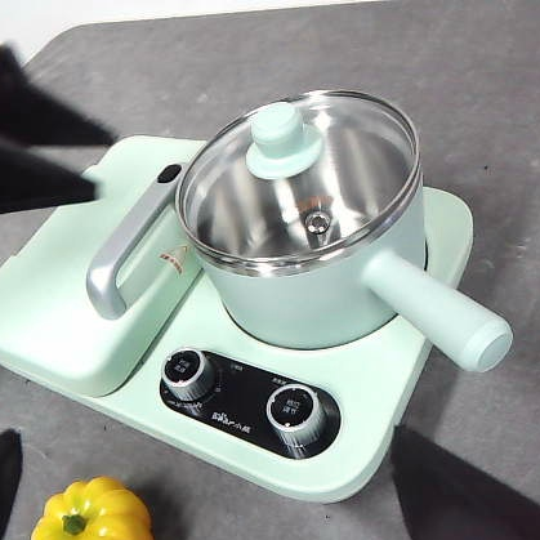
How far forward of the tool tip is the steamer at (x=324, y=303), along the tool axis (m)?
Along the tool axis, the steamer at (x=324, y=303) sits beyond the tool tip by 0.225 meters.

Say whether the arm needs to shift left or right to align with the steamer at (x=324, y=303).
Compared with the jaws, the steamer at (x=324, y=303) is off to the right.

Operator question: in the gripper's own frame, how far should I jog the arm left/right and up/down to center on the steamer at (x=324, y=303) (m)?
To center the steamer at (x=324, y=303) on the tool axis, the gripper moves 0.071 meters right and 0.053 meters down.

